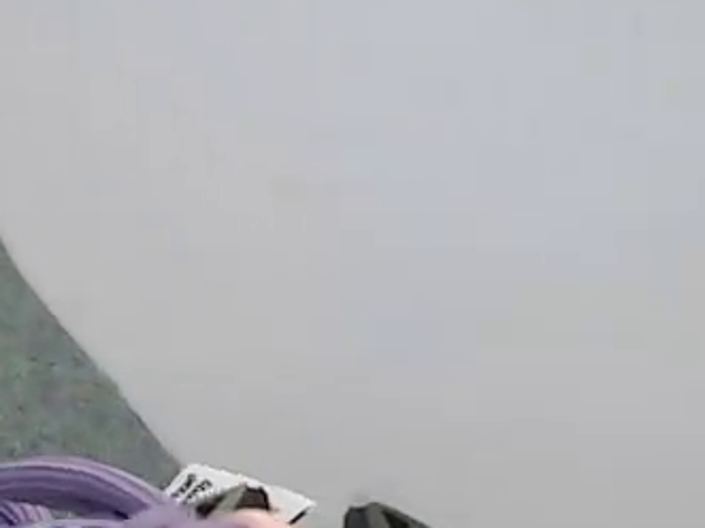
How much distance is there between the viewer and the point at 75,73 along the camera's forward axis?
466 millimetres

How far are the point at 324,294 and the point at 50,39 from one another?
17.5 centimetres

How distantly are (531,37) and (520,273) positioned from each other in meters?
0.10

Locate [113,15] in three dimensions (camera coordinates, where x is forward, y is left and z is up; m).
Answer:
(0.454, 0.109, 0.112)

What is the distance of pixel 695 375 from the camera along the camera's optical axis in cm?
41.2

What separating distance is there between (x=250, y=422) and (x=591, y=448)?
0.559 feet

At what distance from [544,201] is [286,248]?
124mm

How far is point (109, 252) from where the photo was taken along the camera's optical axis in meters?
0.49

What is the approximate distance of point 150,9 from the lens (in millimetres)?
449

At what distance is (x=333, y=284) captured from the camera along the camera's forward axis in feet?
1.51

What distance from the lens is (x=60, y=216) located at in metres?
0.49

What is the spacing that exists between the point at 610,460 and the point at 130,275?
249 mm

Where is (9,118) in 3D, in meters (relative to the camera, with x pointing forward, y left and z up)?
(0.480, 0.166, 0.070)

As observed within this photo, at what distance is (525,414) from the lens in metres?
0.44

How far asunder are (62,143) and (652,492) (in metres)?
0.32

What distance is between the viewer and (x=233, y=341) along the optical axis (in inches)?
18.98

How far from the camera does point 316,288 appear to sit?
46.3 centimetres

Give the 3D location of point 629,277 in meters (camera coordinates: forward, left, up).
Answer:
(0.411, -0.118, -0.006)
